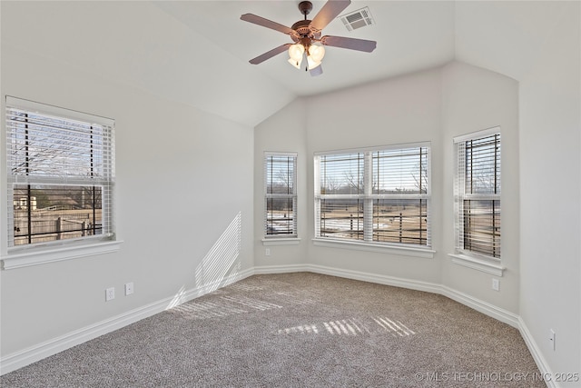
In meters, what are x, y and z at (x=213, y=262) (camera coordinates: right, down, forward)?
(-1.06, 0.94, 4.05)

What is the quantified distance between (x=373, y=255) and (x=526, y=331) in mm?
2030

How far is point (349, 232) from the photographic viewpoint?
15.5 ft

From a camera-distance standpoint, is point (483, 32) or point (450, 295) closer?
point (483, 32)

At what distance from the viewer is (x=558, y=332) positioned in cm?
194

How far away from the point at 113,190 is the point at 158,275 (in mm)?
1094

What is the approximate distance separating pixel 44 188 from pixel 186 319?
5.95 feet

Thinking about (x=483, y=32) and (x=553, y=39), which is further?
(x=483, y=32)

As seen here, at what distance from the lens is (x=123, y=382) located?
6.86 ft

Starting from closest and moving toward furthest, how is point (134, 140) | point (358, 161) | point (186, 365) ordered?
1. point (186, 365)
2. point (134, 140)
3. point (358, 161)

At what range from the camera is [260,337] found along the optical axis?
2729 mm

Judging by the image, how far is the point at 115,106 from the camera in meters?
2.90

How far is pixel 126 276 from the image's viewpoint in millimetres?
3002

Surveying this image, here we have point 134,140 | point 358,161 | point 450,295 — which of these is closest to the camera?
point 134,140

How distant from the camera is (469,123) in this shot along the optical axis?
134 inches

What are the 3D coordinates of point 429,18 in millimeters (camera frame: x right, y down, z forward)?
(1318, -1658, 2766)

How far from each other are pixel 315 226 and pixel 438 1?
11.2ft

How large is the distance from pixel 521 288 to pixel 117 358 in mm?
3694

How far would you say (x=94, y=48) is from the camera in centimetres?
253

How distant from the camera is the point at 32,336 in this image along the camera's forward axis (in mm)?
2314

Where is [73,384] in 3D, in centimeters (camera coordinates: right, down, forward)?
(-153, 134, 206)

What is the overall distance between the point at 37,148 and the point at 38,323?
4.62 ft
